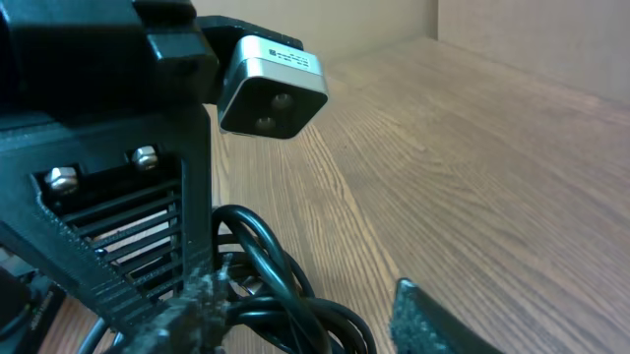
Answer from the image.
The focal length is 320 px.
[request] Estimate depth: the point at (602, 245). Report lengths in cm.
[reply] It's 27.2 cm away.
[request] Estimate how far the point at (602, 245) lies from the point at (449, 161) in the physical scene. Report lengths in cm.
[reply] roughly 17.3 cm
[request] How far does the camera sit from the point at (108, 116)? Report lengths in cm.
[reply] The camera is 9.1 cm from the point at (108, 116).
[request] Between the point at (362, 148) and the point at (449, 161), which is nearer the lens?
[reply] The point at (449, 161) is nearer the lens.
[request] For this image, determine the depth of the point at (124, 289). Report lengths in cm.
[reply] Somewhere near 8.6 cm.
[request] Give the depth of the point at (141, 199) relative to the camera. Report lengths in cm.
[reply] I'd estimate 9.7 cm.
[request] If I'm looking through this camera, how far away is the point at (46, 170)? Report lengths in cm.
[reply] I'd estimate 8.0 cm.
